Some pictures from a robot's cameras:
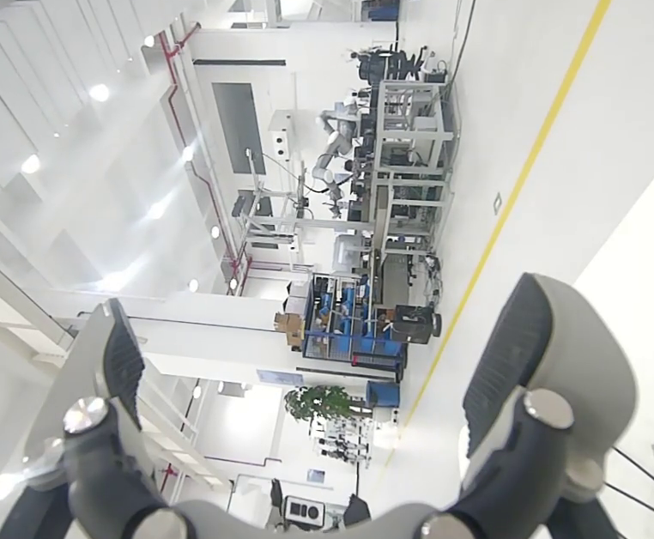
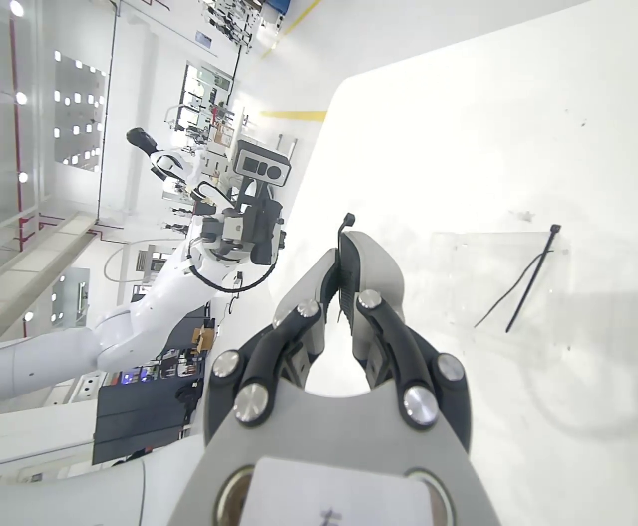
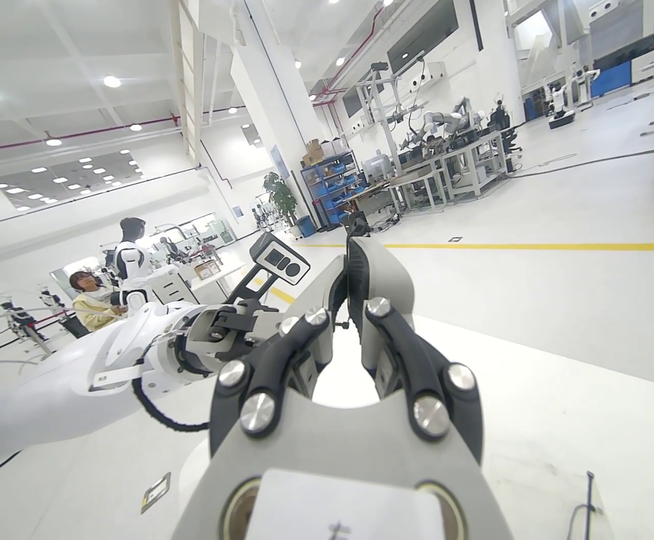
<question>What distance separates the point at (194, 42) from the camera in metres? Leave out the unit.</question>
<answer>4.6</answer>
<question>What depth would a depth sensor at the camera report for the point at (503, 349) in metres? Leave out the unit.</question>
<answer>0.4</answer>
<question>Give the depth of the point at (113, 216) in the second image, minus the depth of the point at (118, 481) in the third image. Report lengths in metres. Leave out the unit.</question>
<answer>4.4</answer>
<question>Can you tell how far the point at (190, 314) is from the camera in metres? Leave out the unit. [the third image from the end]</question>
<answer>6.2</answer>
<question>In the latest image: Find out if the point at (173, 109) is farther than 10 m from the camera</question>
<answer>Nope</answer>
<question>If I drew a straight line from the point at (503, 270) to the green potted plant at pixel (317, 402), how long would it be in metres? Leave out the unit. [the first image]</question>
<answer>4.2</answer>
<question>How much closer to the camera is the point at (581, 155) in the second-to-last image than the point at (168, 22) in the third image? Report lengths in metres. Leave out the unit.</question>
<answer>4.4</answer>
